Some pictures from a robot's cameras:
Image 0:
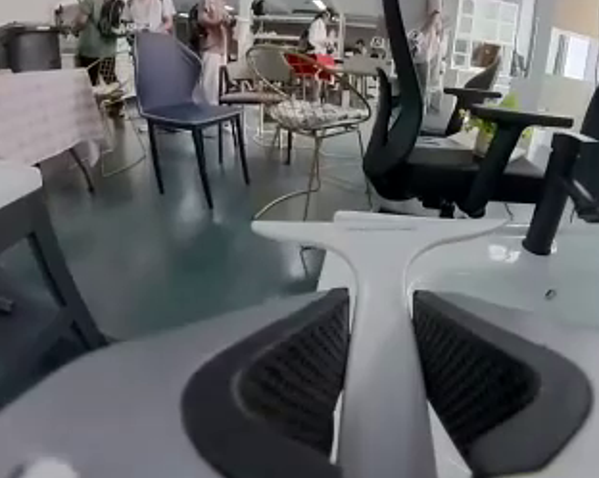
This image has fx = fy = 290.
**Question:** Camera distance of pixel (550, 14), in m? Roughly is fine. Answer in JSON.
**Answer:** {"result_m": 1.4}

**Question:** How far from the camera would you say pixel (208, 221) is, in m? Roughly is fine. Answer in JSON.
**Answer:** {"result_m": 1.4}

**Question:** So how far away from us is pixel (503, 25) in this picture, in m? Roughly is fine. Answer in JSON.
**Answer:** {"result_m": 2.7}

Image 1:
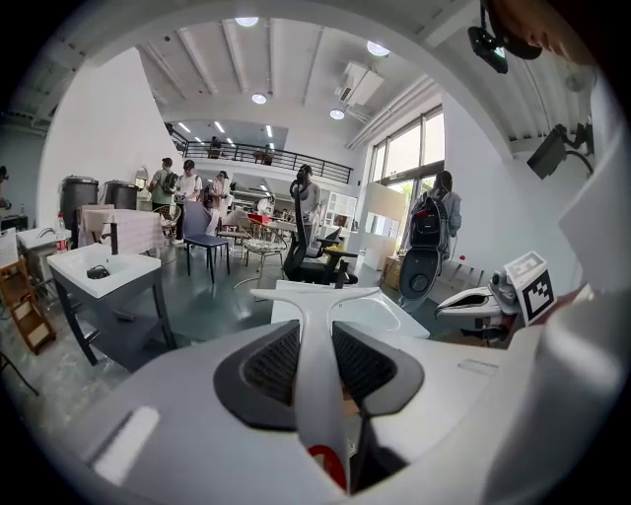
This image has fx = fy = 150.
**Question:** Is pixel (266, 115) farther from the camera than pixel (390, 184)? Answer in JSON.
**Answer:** {"result": true}

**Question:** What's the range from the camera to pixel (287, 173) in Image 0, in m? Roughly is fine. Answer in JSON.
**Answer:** {"result_m": 1.8}

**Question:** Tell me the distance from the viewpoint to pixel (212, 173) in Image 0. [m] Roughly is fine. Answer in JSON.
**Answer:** {"result_m": 1.8}

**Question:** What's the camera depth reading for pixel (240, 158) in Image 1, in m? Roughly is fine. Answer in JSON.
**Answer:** {"result_m": 5.8}

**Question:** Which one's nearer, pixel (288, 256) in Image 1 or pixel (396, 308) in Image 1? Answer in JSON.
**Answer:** {"result": "pixel (396, 308) in Image 1"}

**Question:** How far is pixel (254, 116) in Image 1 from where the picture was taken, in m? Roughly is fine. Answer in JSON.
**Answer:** {"result_m": 4.8}

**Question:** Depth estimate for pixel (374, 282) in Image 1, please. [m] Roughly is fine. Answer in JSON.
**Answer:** {"result_m": 2.6}

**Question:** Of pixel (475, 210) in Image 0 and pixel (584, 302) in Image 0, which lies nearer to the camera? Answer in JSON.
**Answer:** {"result": "pixel (584, 302) in Image 0"}

